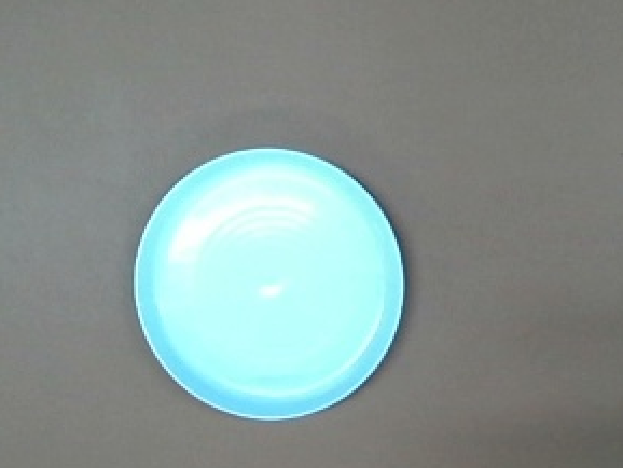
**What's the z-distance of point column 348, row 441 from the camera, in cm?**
58.4 centimetres

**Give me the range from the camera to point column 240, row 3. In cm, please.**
60.3 centimetres

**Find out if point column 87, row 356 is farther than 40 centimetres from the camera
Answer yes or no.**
Yes

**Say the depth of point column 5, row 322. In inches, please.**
24.3 inches

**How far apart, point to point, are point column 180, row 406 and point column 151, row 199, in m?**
0.148 metres

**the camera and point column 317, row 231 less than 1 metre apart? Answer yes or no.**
Yes

